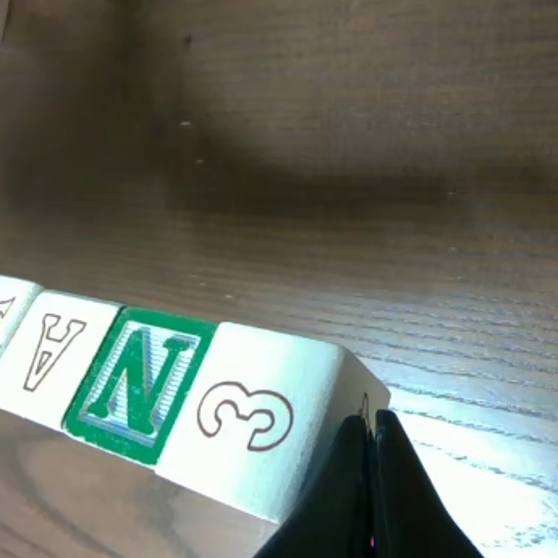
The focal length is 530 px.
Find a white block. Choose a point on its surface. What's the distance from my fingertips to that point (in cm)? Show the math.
Where the fingertips would meet: pixel (354, 457), depth ≈ 9.5 cm
White block: pixel (280, 387), depth ≈ 9.4 cm
Ahead = object depth - fingertip depth = 9.4 - 9.5 = -0.1 cm
Right of the fingertips ≈ -1.3 cm
Down from the fingertips ≈ -1.3 cm
Total distance = √(ahead² + right² + down²) = √((-0.1)² + (-1.3)² + (-1.3)²) = 1.8 cm
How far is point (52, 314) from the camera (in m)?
0.120
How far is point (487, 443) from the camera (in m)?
0.181
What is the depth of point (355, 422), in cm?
8.6
